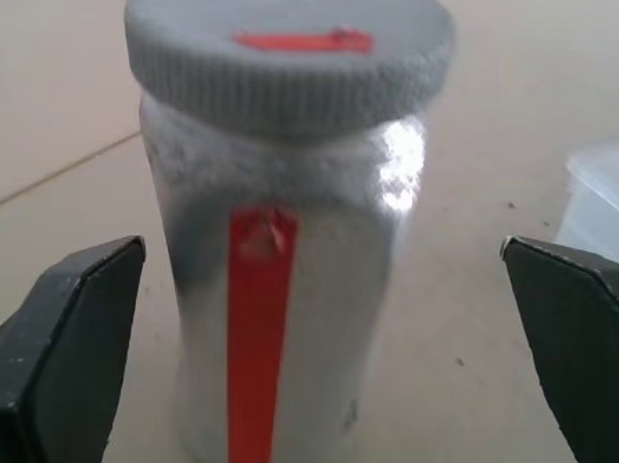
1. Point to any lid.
(290, 40)
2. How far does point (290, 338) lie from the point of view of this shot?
8.8 cm
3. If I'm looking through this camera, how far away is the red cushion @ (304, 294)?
I can't tell, because I don't see any red cushion.
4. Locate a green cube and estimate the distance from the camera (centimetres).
I can't spot any green cube.
